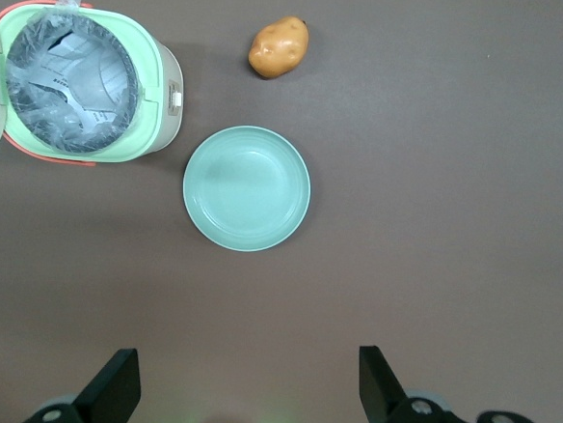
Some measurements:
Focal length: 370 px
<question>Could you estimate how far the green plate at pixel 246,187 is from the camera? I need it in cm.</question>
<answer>60</answer>
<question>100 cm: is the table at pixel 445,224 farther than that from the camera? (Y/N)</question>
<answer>N.</answer>
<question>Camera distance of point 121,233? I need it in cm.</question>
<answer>61</answer>
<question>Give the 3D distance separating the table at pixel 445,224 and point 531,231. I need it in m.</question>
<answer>0.15</answer>
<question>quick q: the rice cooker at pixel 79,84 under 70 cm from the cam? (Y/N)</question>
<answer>Y.</answer>
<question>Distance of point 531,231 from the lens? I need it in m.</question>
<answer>0.63</answer>
